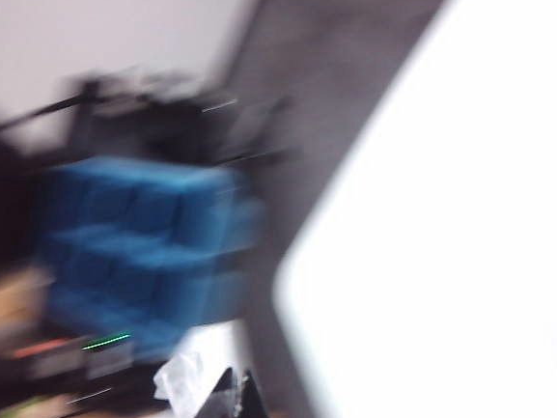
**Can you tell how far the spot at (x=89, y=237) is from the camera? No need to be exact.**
8 inches

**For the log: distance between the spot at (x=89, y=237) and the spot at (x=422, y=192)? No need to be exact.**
12 inches

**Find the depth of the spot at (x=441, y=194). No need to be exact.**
16 inches

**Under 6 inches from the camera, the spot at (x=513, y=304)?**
Nope

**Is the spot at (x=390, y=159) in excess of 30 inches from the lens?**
Nope

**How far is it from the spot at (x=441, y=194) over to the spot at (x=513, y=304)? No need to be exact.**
5 inches

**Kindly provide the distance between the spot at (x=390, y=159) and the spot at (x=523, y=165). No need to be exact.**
6 inches

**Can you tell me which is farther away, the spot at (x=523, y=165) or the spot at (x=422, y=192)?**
The spot at (x=422, y=192)

